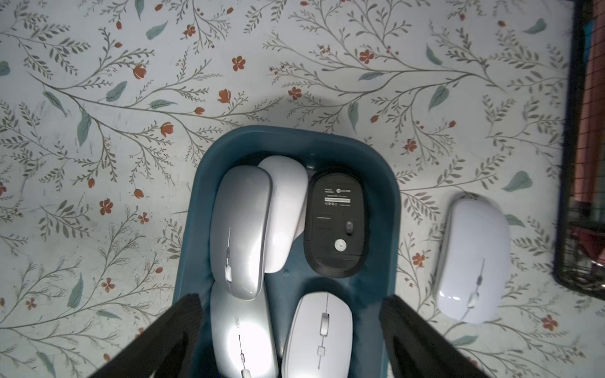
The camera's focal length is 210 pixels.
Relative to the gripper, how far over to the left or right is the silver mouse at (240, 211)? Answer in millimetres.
46 millimetres to the left

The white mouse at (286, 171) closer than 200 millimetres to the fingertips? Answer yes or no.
Yes

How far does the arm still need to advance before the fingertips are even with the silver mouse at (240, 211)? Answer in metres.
0.084 metres

